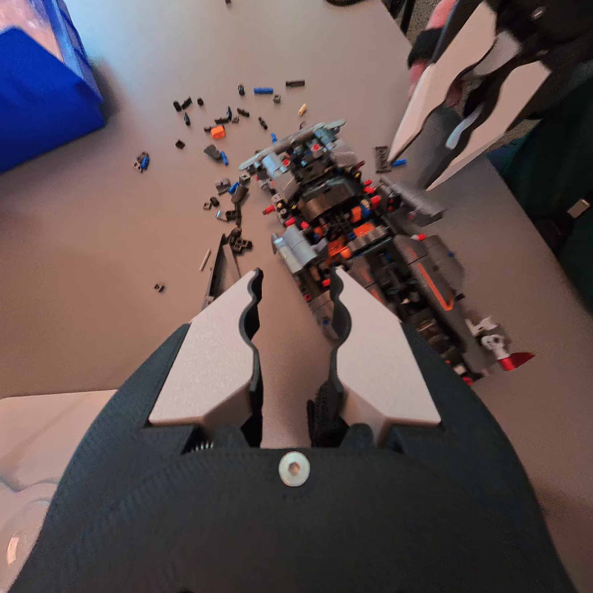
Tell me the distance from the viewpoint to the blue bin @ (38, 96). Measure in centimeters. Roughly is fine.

26 cm from the camera.

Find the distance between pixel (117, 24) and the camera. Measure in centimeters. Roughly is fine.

Roughly 36 cm.

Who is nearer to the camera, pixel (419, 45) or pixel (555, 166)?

Pixel (419, 45) sits closer.

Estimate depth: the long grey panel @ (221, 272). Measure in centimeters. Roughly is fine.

The camera is 25 cm from the long grey panel @ (221, 272).

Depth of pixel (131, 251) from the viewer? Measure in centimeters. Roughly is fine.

Roughly 27 cm from the viewpoint.

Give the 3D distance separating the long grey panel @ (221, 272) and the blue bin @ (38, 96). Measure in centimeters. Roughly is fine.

Around 27 cm, point to point.

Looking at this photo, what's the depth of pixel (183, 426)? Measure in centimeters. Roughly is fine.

I'd say 6 cm.

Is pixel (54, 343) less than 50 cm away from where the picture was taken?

Yes.

